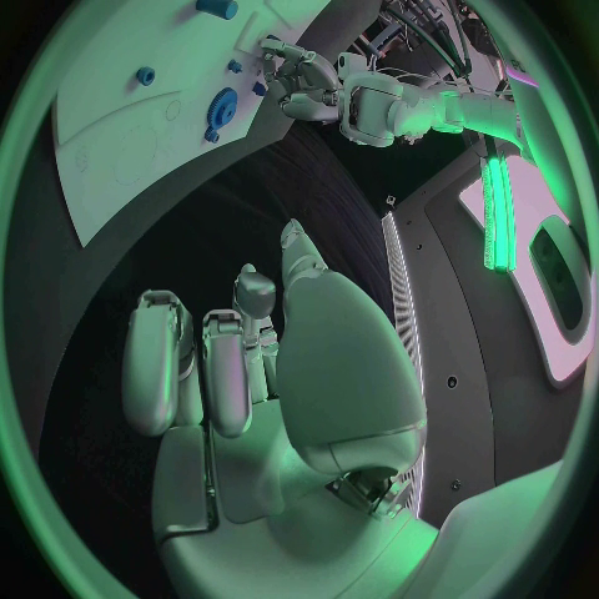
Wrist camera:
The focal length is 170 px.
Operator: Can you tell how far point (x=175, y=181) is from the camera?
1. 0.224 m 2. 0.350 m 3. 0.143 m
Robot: 1
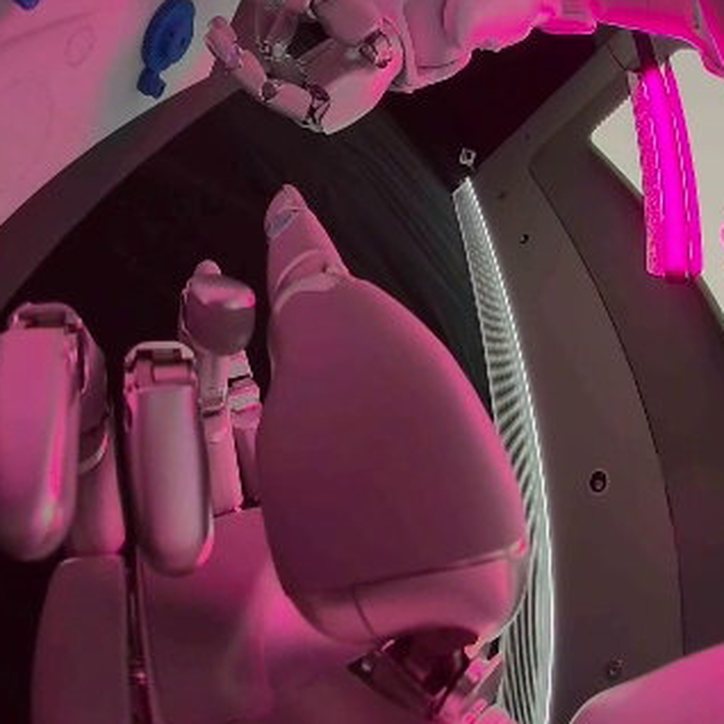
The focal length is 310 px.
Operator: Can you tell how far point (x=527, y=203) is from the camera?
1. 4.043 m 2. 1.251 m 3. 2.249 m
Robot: 3
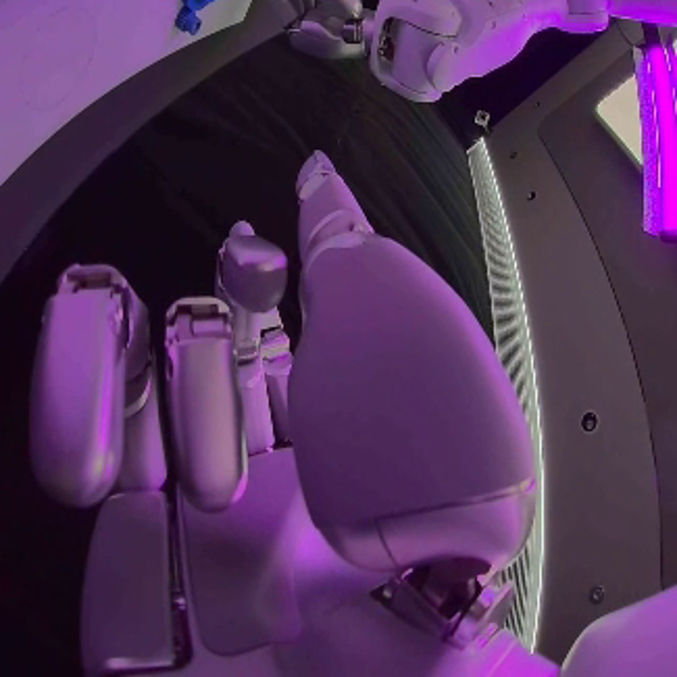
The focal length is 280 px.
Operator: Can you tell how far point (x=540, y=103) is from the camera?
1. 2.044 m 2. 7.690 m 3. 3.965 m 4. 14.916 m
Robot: 1
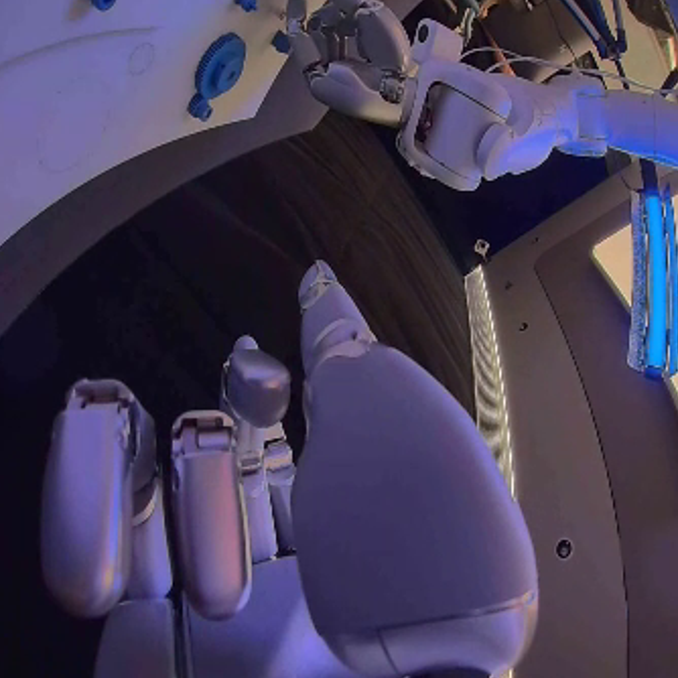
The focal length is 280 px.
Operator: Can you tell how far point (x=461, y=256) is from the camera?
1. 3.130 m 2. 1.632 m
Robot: 1
